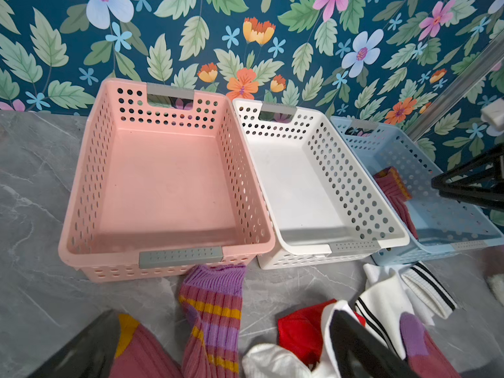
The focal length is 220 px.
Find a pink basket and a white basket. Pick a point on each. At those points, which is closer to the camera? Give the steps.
Pink basket: pixel (166, 207), depth ~ 32.9 cm
White basket: pixel (334, 218), depth ~ 41.0 cm
Comparison: 32.9 < 41.0
Answer: pink basket
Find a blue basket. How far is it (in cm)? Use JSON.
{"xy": [453, 227], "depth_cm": 42.6}
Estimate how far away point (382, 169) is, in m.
0.547
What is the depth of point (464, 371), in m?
0.305
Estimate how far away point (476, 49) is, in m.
0.539
